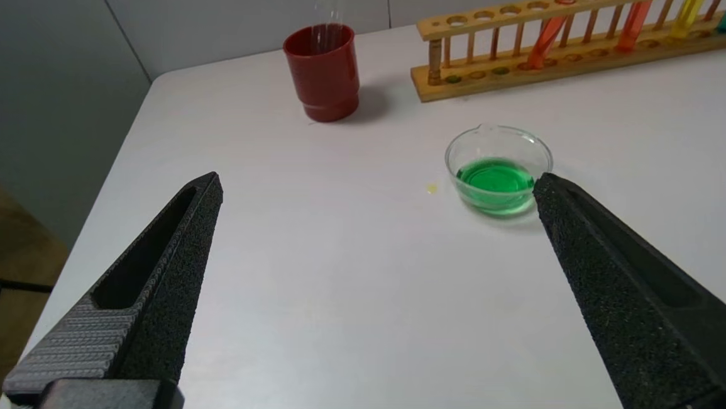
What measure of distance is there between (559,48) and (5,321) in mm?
1691

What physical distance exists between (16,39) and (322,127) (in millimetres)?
518

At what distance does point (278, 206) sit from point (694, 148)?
0.399m

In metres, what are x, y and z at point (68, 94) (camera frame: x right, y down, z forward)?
(-0.505, -0.188, 0.663)

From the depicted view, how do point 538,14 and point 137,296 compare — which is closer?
point 137,296

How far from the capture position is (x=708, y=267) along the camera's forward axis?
1.014 feet

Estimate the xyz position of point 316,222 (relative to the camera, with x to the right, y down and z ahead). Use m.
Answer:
(-0.044, 0.017, 0.383)

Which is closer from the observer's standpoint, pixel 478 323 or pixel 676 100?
pixel 478 323

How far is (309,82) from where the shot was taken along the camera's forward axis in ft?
1.464

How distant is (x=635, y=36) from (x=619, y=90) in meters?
0.082

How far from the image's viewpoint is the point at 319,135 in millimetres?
470

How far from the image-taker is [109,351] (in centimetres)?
6.7

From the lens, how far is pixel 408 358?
28.9 centimetres

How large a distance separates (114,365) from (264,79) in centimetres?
55.6

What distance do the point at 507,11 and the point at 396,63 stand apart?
0.159 meters

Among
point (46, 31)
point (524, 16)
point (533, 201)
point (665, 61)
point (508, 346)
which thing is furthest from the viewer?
point (46, 31)

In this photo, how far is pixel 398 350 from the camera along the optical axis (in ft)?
0.964

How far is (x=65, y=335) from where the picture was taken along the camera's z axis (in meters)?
0.068

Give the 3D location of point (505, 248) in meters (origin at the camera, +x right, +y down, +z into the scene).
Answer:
(0.118, 0.036, 0.341)

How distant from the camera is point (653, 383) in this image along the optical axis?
76 mm

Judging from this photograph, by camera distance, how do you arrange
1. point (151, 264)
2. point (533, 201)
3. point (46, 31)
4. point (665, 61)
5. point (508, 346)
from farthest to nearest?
1. point (46, 31)
2. point (665, 61)
3. point (533, 201)
4. point (508, 346)
5. point (151, 264)

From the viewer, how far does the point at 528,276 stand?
1.052 feet
